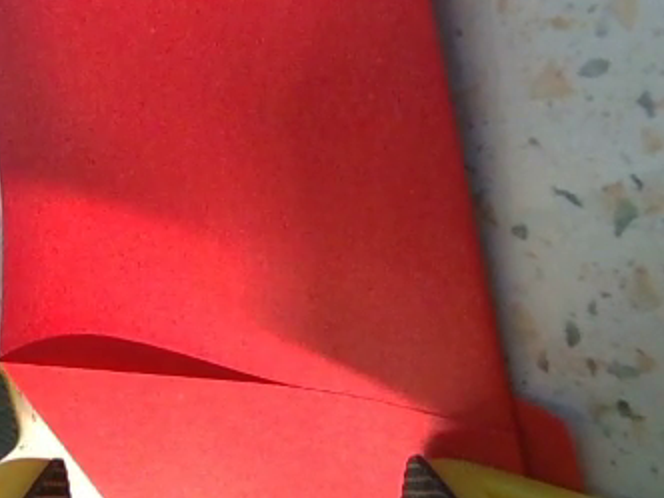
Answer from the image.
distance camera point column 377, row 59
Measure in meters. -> 0.085 meters.
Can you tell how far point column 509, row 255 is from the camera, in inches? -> 3.3 inches.
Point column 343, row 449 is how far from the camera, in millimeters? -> 104 millimeters.
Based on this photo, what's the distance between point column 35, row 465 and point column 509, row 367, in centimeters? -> 5.3 centimeters.
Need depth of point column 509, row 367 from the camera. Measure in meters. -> 0.088 meters.
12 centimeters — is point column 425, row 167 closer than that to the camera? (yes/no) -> Yes.
